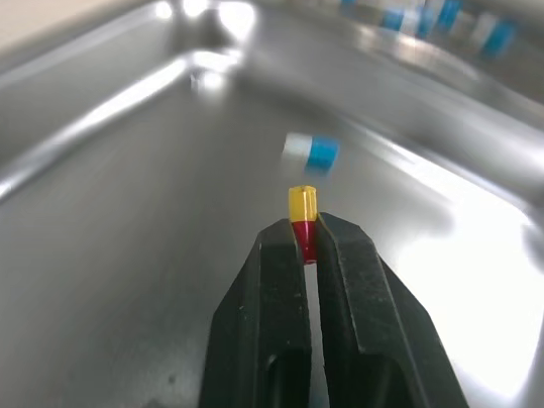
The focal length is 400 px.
1. Work out whether the glossy red-yellow capsule @ (302, 215) or the shiny steel tray @ (99, 204) is the more distant one.
the shiny steel tray
2. Pixel (543, 268) is less than 3 inches from camera, true?
no
3. Depth reading at pixel (162, 57) (inches)? Round it.
6 inches
4. Which is at a greater distance from the camera, pixel (507, 123) or pixel (205, 282)?
pixel (507, 123)
5. How far away from the viewer does pixel (156, 288) sit (inches)? Round it.
4 inches
6. Is pixel (359, 188) or pixel (78, 255) the nearer one?
pixel (78, 255)
